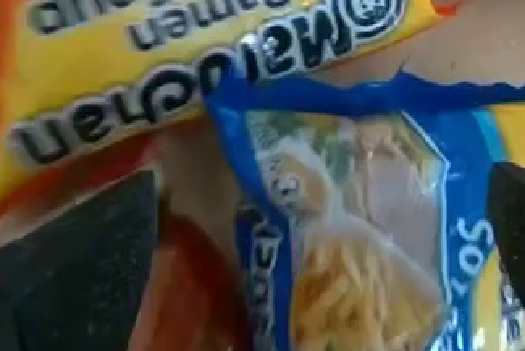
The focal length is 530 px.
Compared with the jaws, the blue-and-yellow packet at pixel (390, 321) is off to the right.
